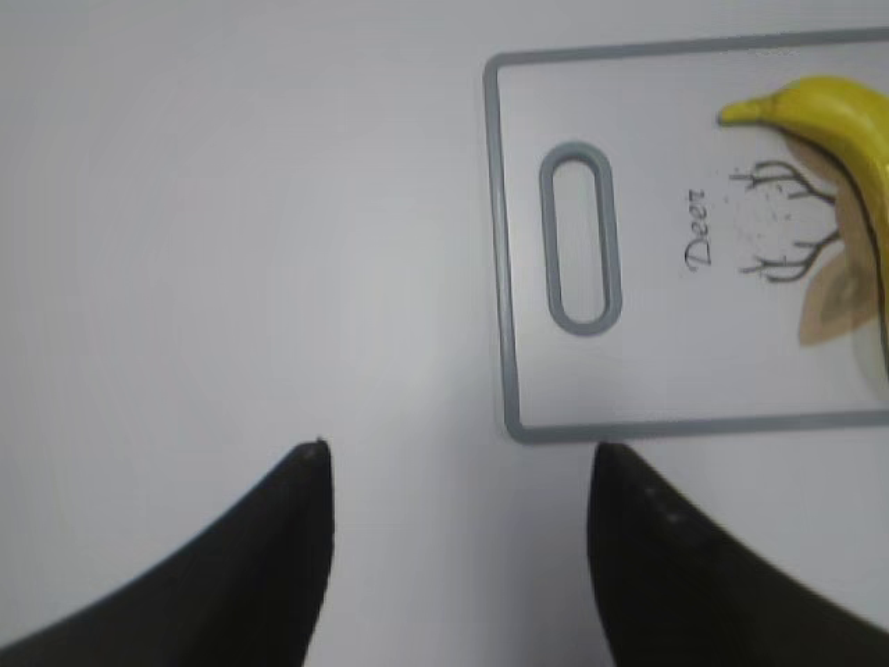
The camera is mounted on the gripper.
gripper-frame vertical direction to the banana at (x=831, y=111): up
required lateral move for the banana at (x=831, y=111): right
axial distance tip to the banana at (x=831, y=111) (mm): 266
